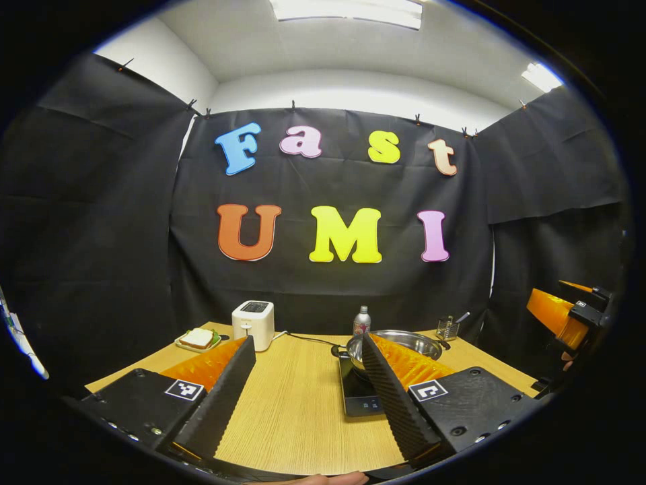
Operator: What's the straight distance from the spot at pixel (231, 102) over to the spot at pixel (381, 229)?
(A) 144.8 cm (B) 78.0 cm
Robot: (A)
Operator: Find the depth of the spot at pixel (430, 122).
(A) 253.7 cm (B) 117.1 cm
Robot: (B)
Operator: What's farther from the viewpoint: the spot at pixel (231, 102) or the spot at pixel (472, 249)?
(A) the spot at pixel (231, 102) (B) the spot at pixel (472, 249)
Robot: (A)
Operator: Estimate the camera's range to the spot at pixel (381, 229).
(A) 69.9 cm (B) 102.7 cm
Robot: (B)
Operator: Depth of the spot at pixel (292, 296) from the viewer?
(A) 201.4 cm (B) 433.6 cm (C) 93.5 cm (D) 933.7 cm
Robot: (C)
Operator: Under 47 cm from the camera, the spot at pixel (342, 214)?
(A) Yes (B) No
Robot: (B)
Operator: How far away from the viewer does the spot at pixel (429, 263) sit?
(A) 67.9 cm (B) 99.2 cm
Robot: (B)
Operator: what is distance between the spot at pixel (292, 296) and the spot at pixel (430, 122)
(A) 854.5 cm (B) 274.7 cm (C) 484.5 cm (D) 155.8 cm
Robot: (D)
